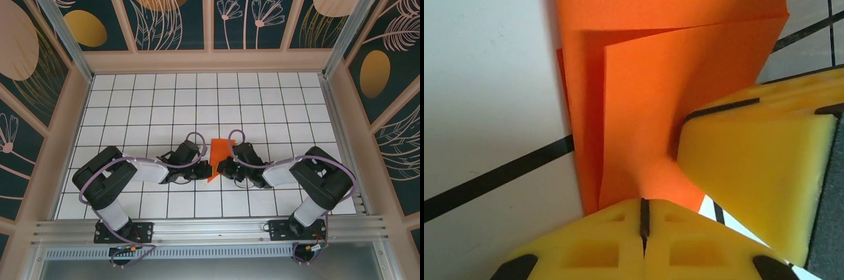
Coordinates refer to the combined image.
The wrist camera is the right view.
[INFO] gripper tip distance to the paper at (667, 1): 59 millimeters.
